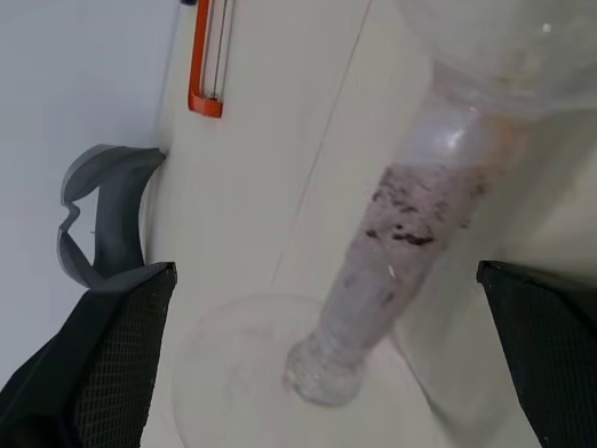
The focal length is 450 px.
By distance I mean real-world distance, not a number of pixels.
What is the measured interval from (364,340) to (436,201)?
49 millimetres

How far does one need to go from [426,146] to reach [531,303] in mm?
35

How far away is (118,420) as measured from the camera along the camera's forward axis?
66 mm

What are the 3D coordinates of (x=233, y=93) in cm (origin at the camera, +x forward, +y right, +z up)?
(31.5, -4.6, 9.2)

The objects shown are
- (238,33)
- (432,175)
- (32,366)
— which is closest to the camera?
(32,366)

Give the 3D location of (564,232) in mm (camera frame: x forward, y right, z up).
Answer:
(89, 52, -2)

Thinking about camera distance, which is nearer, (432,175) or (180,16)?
(432,175)

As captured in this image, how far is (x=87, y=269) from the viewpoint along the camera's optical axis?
443 mm

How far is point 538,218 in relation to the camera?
0.302 ft

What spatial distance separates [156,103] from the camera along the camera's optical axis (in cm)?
55.2

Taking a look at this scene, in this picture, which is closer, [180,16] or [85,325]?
[85,325]

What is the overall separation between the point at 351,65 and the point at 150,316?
0.134m

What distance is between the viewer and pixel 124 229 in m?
0.495

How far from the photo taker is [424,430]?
121mm

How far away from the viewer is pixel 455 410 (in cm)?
11.3

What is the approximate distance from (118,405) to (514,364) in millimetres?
72

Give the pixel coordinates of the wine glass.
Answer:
(424, 204)

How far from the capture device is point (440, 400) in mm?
117
